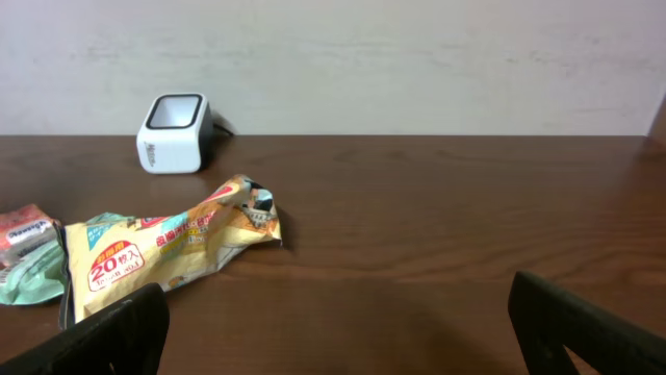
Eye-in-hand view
### Turning the picture 90 degrees clockwise into portrait, which half would hold the snack bag near [128, 251], the bottom or top?
top

### Seen from the wrist camera, should the robot steer its gripper right or left to retreat from the teal packet near [33, 280]?
right

